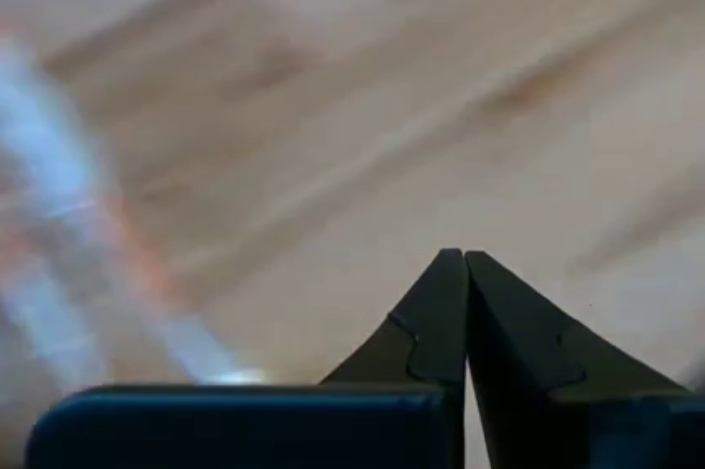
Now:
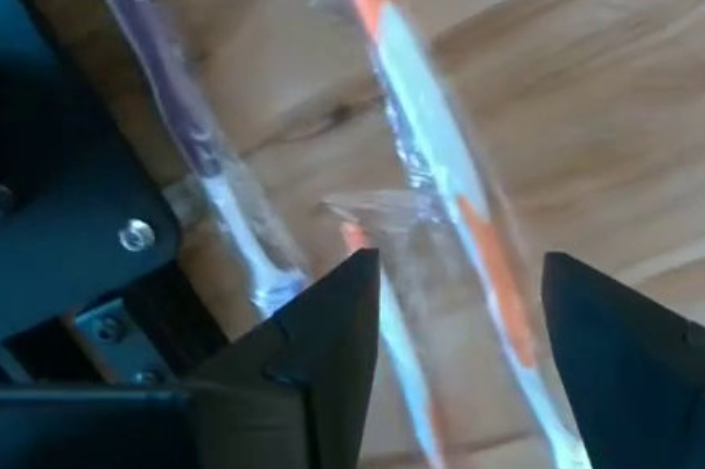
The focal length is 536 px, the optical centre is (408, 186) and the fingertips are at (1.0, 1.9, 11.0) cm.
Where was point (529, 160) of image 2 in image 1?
[137, 152]
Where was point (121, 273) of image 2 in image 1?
out of view
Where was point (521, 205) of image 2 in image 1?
[139, 191]
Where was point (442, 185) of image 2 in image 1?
[63, 178]
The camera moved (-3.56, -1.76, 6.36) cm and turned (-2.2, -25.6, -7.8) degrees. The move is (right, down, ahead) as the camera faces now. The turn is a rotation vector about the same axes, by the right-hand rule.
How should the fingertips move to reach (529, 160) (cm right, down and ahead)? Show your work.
In image 1: (137, 152)
Lens distortion: small
Without the rotation = (137, 152) rotated by (2.2, 25.6, 7.8) degrees = (403, 118)
Parallax in x = 403 - 529 = -126 px
Pixels from centre = 403 - 408 = -5 px
Depth = (focal length · move right - pixels from centre · move ahead) / parallax = (536 · (-3.56) - (-5) · 6.36) / (-126) = (-1908.16 - (-31.8)) / (-126) = -1876.36 / (-126) = 14.9 cm
Right of the camera = (x - centre x) · depth / focal length = (529 - 408) · 14.9 / 536 = 3.4 cm
Down from the camera = (y - centre y) · depth / focal length = (160 - 186) · 14.9 / 536 = -0.7 cm
Offset = (right, down, depth) - fingertips = (3.4, -0.7, 14.9) - (1.0, 1.9, 11.0) = (2.4, -2.6, 3.9) cm
Between the fingers? no
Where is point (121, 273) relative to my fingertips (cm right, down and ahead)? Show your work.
In image 1: out of view, so can't triangulate
Depth ≈ 13.7 cm
Right of the camera = (x - centre x) · depth / focal length = (121 - 408) · 13.7 / 536 = -7.3 cm
Down from the camera = (y - centre y) · depth / focal length = (273 - 186) · 13.7 / 536 = 2.2 cm
Offset = (right, down, depth) - fingertips = (-7.3, 2.2, 13.7) - (1.0, 1.9, 11.0) = (-8.3, 0.3, 2.7) cm
Between the fingers? no
